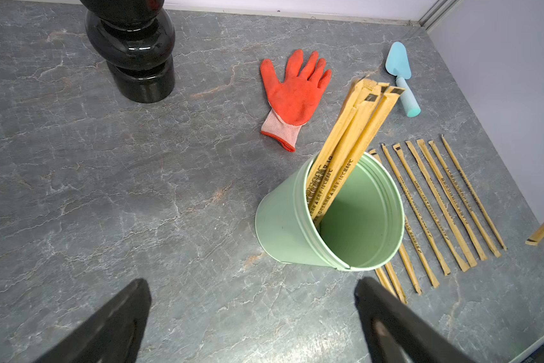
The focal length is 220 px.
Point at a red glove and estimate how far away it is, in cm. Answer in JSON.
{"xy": [293, 96], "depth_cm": 40.6}
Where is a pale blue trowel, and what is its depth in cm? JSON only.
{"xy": [397, 63], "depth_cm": 51.8}
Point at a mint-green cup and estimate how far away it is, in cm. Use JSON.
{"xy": [370, 205], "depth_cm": 23.8}
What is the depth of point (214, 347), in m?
0.261
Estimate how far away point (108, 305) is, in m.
0.075
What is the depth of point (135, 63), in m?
0.268
